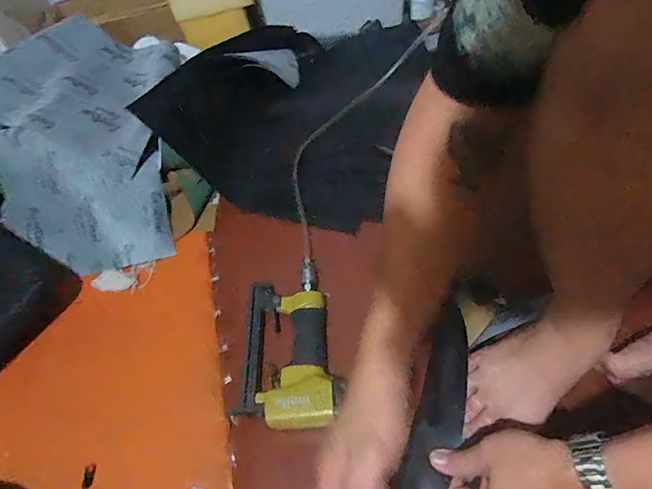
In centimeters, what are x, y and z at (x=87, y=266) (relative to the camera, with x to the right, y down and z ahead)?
(-36.1, 3.3, 63.9)

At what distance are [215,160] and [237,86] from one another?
147mm

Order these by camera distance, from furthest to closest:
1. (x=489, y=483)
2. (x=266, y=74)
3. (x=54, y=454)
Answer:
(x=266, y=74) → (x=54, y=454) → (x=489, y=483)

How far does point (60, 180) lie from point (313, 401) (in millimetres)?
509

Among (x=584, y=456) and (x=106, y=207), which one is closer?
(x=584, y=456)

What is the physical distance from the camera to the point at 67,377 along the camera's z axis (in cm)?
55.7

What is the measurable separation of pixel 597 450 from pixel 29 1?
4.190 feet

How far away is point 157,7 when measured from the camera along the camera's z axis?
84.5 centimetres

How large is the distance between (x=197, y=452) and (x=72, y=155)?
0.479 m

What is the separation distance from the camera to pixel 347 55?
3.028 feet

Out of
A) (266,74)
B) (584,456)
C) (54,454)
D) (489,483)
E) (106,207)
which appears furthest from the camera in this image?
(266,74)

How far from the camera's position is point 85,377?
558 millimetres

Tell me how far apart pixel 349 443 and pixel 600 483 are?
197 millimetres

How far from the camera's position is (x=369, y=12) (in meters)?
0.907

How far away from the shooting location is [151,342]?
0.590 meters

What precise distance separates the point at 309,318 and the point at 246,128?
1.282 ft

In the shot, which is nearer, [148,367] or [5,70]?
[148,367]

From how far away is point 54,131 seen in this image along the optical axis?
67.0 cm

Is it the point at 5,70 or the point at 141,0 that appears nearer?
the point at 5,70

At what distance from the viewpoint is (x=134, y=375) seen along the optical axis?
562mm

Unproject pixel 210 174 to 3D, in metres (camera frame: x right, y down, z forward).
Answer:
(-0.198, -0.121, 0.727)

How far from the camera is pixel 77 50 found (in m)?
0.752

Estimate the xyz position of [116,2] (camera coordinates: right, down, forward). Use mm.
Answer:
(-413, -478, 834)
